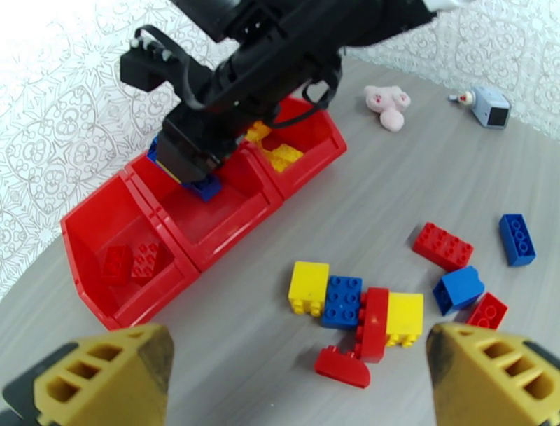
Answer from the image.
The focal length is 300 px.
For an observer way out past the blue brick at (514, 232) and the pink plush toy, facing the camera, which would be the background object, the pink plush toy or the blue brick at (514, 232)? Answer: the blue brick
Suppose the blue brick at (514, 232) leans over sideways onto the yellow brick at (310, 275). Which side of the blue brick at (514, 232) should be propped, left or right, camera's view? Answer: left
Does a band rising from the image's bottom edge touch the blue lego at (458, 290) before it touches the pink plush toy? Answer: yes
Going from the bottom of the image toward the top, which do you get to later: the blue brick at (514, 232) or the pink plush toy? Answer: the pink plush toy
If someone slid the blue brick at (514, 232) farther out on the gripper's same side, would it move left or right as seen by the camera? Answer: right
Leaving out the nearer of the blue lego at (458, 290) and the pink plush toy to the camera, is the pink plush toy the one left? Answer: yes
